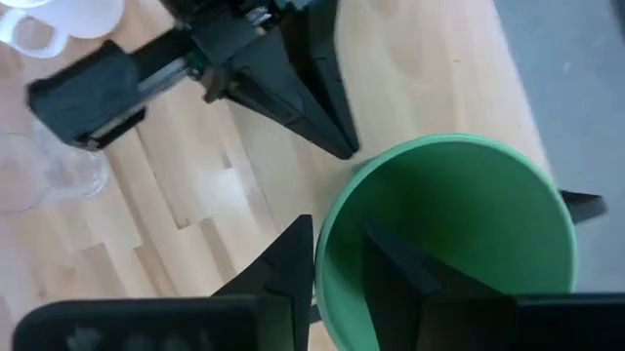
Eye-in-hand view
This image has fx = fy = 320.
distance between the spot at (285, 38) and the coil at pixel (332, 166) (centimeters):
not visible
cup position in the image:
(459, 224)
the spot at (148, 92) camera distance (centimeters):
12.8
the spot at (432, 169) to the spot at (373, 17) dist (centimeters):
13.2
